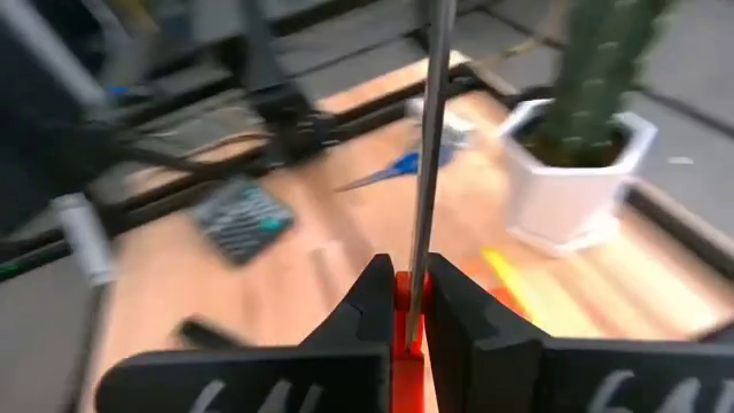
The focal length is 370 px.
**how far away is the surface at column 190, row 217 from the camera in this shot**
Approximately 60.1 cm.

**Distance of the surface at column 180, row 184 from the lens?**
It's about 69.9 cm away.

**By what amount is the surface at column 119, row 224 deeper than the surface at column 296, row 306?**
About 17.7 cm further away.

**Which is nearer to us in this shot, the surface at column 224, row 95 or the surface at column 579, row 384?**
It looks like the surface at column 579, row 384 is nearer.

**What depth does the camera see the surface at column 78, row 308 at?**
Roughly 56.8 cm from the viewpoint.

**Based on this photo, what's the distance between the surface at column 224, row 95 and the surface at column 579, row 384?**
Best guess: 104.4 cm.

